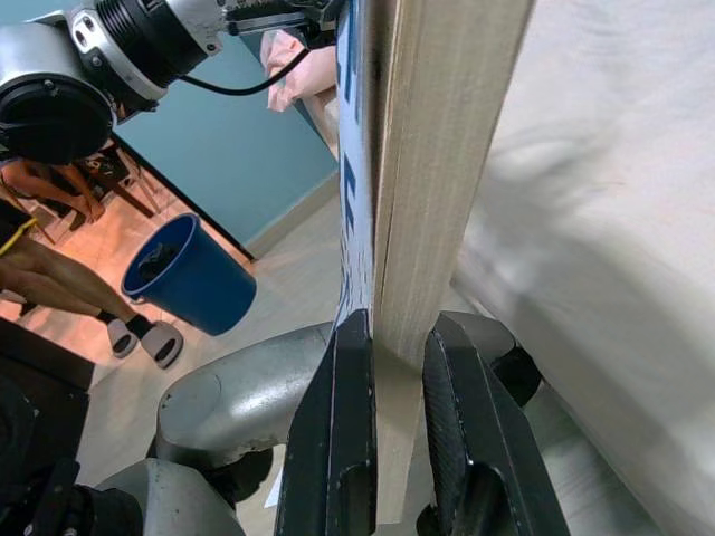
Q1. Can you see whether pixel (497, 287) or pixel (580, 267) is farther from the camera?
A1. I think pixel (497, 287).

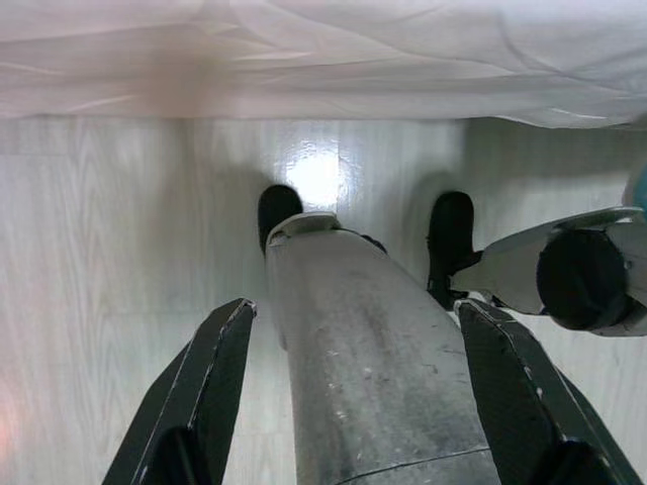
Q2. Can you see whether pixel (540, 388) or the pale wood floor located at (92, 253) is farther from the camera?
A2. I think the pale wood floor located at (92, 253).

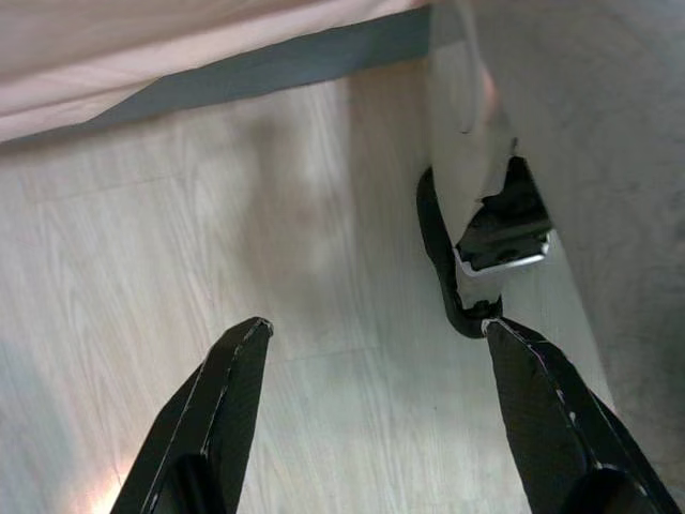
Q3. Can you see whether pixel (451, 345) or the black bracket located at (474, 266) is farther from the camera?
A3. I think pixel (451, 345).

